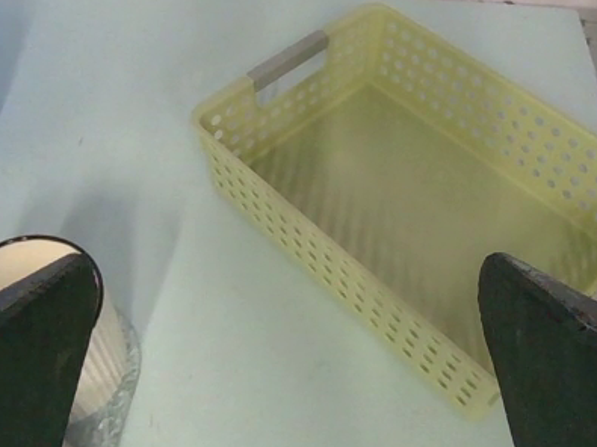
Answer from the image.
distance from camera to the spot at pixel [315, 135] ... 565 mm.
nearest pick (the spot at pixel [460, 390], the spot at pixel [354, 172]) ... The spot at pixel [460, 390].
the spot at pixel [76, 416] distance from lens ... 403 mm.
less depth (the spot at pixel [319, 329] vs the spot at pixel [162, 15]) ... The spot at pixel [319, 329].
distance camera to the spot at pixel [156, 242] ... 501 mm.
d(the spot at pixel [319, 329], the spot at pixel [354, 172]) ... 145 mm.
